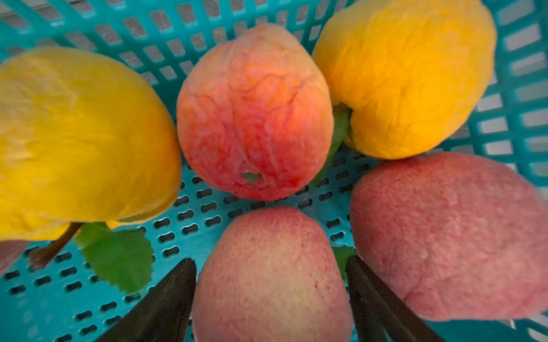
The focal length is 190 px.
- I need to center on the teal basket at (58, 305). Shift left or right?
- Left.
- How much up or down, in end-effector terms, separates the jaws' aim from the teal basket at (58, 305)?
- Down: 1.5 inches.
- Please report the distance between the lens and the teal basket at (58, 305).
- Approx. 4.7 inches.
